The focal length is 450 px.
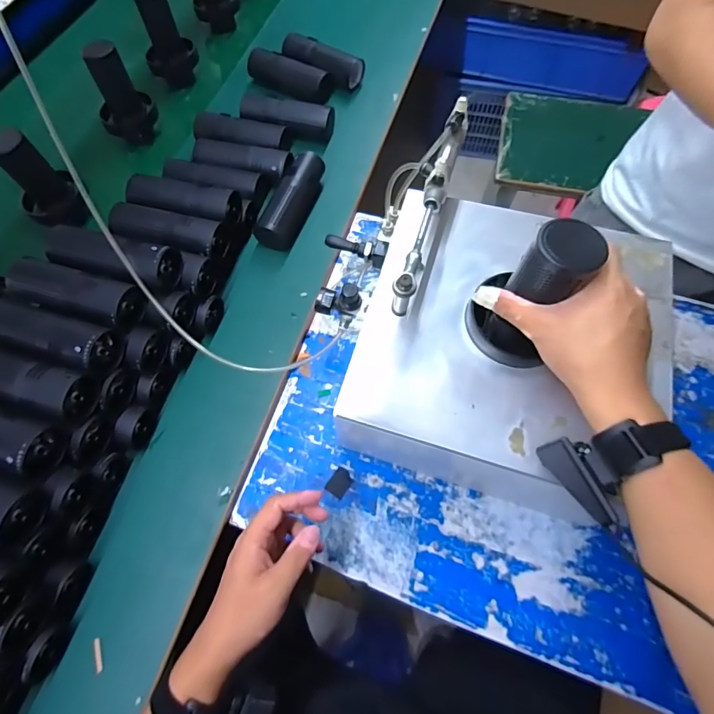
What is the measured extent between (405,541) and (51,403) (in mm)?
420

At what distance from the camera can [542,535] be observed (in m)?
0.567

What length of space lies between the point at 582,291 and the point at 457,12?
54.84 inches

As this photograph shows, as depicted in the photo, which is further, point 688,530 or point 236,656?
point 236,656

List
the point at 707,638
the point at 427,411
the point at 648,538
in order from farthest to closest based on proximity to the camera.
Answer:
1. the point at 427,411
2. the point at 648,538
3. the point at 707,638

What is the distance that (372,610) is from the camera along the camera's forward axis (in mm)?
1195

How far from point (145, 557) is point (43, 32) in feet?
3.754

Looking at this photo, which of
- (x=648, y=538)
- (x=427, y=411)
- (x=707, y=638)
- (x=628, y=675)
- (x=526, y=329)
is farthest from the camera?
(x=628, y=675)

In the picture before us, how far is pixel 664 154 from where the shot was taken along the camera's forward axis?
59.3 centimetres

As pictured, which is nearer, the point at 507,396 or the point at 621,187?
the point at 507,396

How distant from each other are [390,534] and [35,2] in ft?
4.354

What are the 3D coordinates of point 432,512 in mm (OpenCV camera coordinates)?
(87, 184, 572)

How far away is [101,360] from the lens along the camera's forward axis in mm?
495

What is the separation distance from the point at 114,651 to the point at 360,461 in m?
0.338

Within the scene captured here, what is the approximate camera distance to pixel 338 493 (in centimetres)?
57.6

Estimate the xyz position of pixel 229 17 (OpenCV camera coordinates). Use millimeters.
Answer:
(-287, -760, 939)

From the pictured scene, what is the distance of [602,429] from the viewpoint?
1.225 feet

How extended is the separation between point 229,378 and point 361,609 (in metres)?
0.858

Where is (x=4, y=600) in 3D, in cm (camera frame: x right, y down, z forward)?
(-31.8, 21.8, 40.0)

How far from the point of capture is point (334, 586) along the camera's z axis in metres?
1.202

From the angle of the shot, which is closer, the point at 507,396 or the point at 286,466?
the point at 507,396

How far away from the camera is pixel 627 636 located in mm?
533

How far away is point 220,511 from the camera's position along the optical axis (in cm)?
55.0
